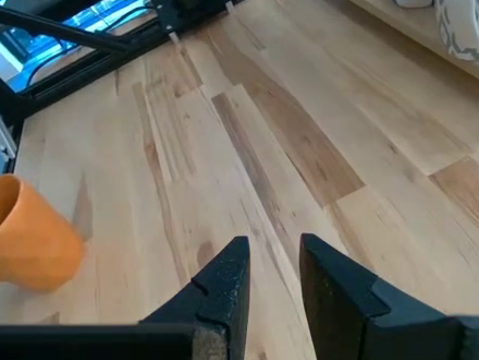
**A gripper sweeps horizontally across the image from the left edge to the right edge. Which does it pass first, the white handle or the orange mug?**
the orange mug

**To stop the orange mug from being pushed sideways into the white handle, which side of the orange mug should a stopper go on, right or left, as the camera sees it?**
right

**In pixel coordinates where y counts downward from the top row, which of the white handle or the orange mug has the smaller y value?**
the white handle

